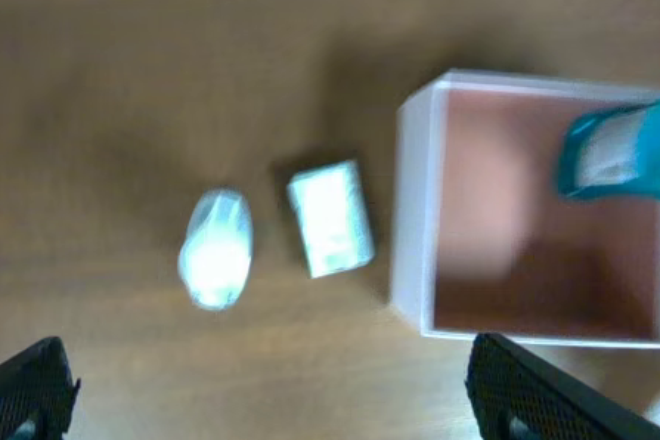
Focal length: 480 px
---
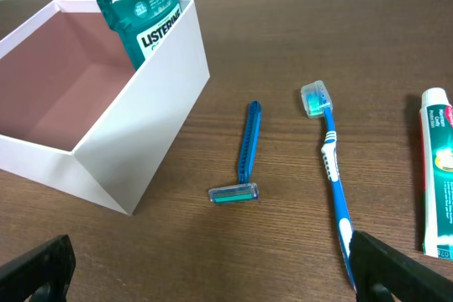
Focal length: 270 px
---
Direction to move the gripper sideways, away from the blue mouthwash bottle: right.
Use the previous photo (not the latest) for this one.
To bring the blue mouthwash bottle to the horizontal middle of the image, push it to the left.
